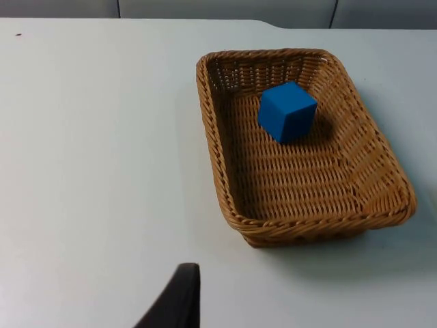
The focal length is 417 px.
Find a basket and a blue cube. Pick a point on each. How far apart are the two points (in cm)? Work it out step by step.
Basket: at (218, 146), depth: about 46.3 cm
Blue cube: at (286, 111), depth: about 50.8 cm
Gap across the image: about 9.4 cm
Depth gap = 50.8 - 46.3 = 4.5 cm
Distance = sqrt(gap across the image^2 + depth gap^2) = sqrt(9.4^2 + 4.5^2) = 10.4 cm
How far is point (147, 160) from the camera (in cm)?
52.7
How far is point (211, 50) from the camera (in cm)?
69.6
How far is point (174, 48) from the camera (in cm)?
69.4
